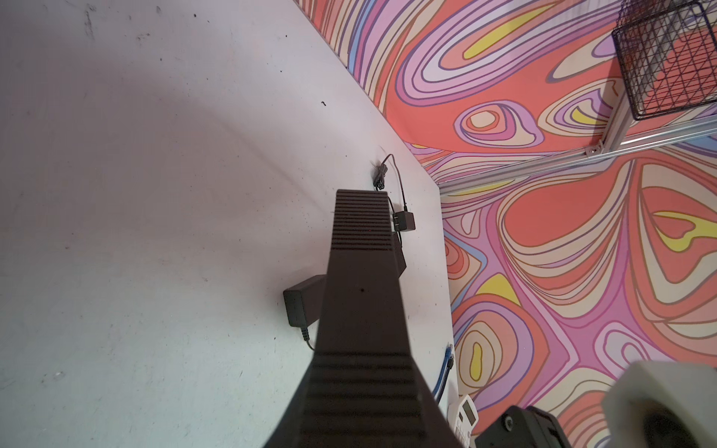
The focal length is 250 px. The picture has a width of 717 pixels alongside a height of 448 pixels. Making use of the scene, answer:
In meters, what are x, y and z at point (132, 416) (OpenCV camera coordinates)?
(-0.134, 0.108, 0.147)

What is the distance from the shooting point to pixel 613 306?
60.0 centimetres

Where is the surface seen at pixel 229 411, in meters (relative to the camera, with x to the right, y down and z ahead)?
(-0.101, 0.137, 0.191)

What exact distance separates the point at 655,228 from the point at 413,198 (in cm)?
57.9

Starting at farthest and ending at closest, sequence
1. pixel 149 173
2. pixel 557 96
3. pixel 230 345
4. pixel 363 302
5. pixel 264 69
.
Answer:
pixel 557 96 > pixel 264 69 > pixel 230 345 > pixel 149 173 > pixel 363 302

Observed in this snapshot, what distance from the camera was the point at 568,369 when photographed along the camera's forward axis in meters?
0.615

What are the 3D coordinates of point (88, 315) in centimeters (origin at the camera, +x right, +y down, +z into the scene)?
(-15.1, 5.0, 13.9)

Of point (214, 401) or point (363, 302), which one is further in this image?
point (214, 401)

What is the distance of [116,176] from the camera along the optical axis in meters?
0.158

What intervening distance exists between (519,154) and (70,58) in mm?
878

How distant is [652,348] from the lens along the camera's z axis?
550mm

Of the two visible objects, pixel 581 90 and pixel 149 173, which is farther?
pixel 581 90

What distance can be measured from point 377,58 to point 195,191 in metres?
0.404

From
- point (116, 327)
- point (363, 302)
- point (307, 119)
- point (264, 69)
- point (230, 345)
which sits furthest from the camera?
point (307, 119)

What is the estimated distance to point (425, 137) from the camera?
67.3 centimetres

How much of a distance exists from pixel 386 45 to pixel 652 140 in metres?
0.723

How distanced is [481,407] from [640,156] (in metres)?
0.749

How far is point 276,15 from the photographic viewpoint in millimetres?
306

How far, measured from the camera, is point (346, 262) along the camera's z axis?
85 millimetres

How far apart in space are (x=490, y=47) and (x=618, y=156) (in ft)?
1.728

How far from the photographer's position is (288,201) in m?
0.274

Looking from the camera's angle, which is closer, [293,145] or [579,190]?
[293,145]

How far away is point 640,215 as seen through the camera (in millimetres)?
617
